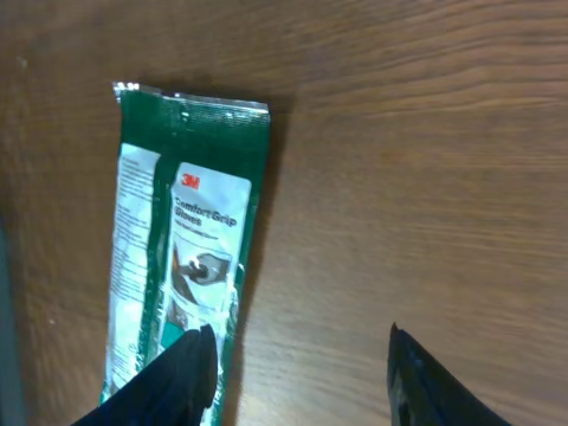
The arm's lateral step to align the jaws with the packet is 0.066 m left.
The remaining forward travel before the fingers are even with the packet is 0.174 m.
From the hand camera's perspective, the packet is offset from the gripper centerline by 0.002 m up.
